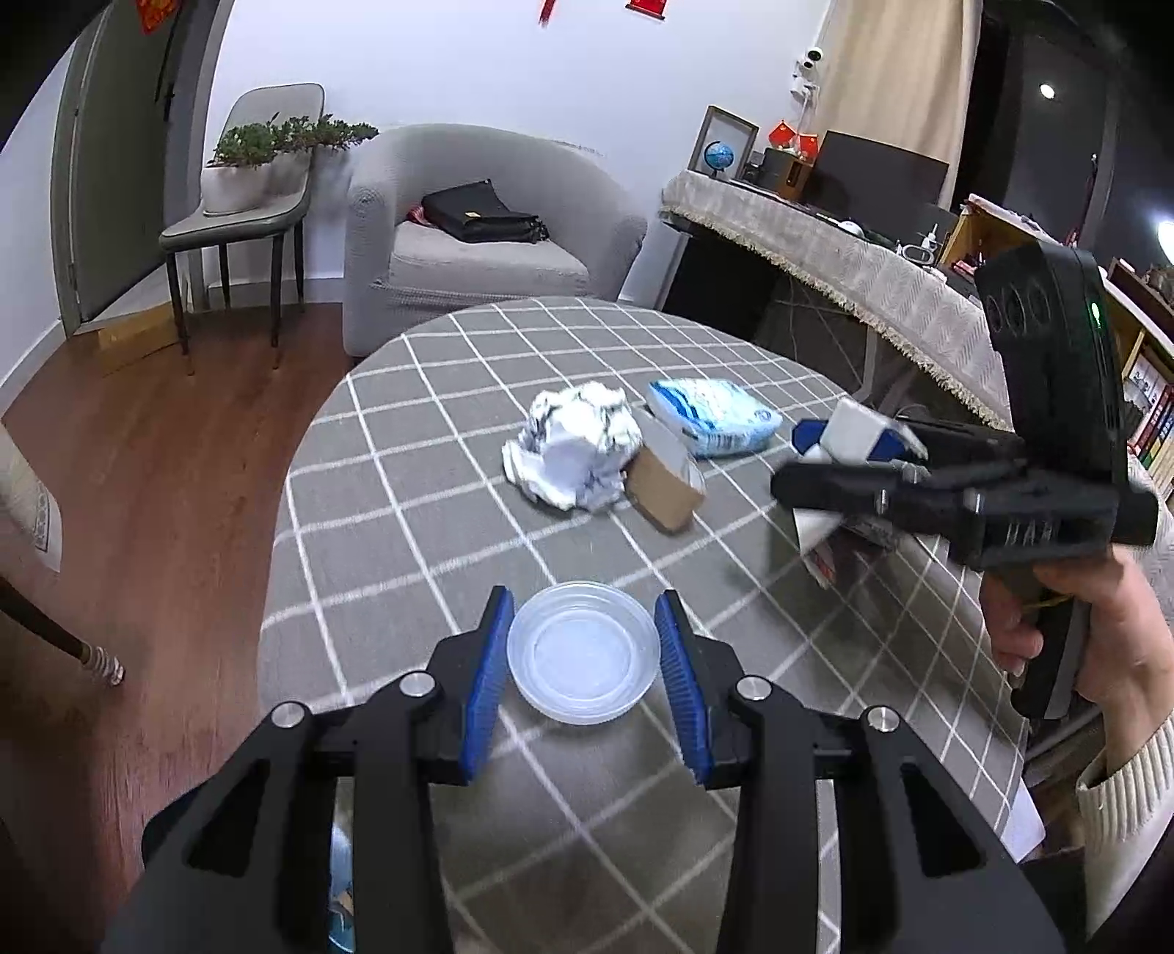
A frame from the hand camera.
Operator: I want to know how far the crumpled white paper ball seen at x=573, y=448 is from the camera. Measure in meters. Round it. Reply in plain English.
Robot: The camera sees the crumpled white paper ball seen at x=573, y=448 at a depth of 0.17 meters.
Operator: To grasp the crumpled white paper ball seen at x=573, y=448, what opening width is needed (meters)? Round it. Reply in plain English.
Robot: Width-wise, the crumpled white paper ball seen at x=573, y=448 comes in at 0.05 meters.
